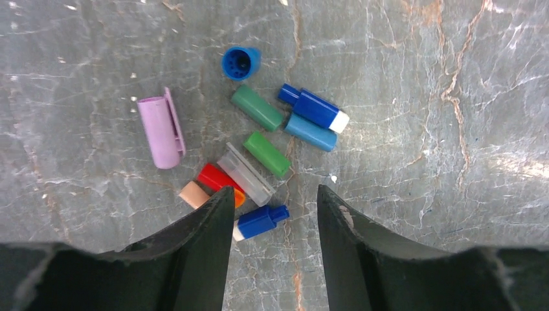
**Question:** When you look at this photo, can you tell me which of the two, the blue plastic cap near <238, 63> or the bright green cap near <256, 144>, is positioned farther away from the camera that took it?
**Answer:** The bright green cap

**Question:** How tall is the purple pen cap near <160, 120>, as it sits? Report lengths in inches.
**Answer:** 0.9 inches

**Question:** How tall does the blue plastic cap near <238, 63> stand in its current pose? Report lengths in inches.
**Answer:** 1.2 inches

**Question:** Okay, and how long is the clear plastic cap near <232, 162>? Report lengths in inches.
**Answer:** 1.6 inches

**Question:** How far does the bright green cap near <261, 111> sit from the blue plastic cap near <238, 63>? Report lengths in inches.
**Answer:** 1.2 inches

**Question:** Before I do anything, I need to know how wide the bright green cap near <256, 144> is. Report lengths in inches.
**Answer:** 0.5 inches

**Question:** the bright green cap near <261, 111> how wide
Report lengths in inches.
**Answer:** 0.5 inches

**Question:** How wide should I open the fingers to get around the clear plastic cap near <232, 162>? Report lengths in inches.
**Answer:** 0.5 inches

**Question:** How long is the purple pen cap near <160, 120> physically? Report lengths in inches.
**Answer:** 1.6 inches

